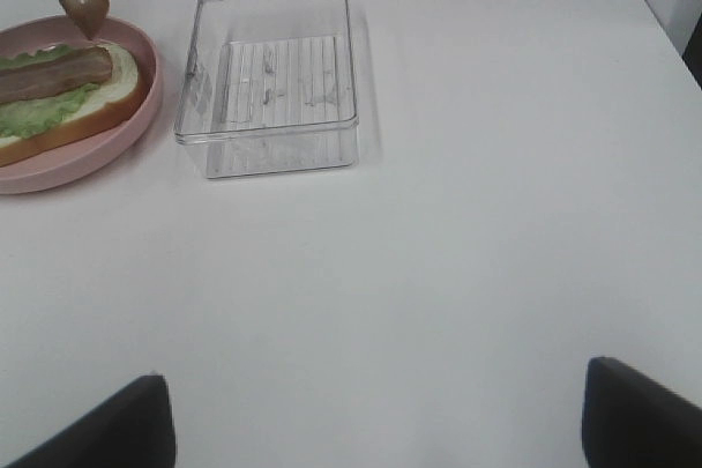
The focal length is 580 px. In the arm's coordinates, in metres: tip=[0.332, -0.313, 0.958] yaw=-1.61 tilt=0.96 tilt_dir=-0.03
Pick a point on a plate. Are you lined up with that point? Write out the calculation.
Plate: at (58, 166)
Spot straight below the gripper: below the image
Error right in the image ≈ -0.224 m
Error up in the image ≈ 0.256 m
Image right, in the arm's axes = (cos(yaw), sin(yaw)) = (cos(-1.61), sin(-1.61)) = (-0.039, -0.999)
Image up, in the arm's axes = (-sin(yaw), cos(yaw)) = (0.999, -0.039)
Move = error right × image right + error up × image up = -0.224 × (-0.039, -0.999) + 0.256 × (0.999, -0.039) = (0.264, 0.214) m
New position = tip + move = (0.332, -0.313) + (0.264, 0.214) = (0.596, -0.099) m
Length of the move = √(0.264² + 0.214²) = 0.340 m
Lined up (within 0.02 m)? 0.340 ≥ 0.02, so no
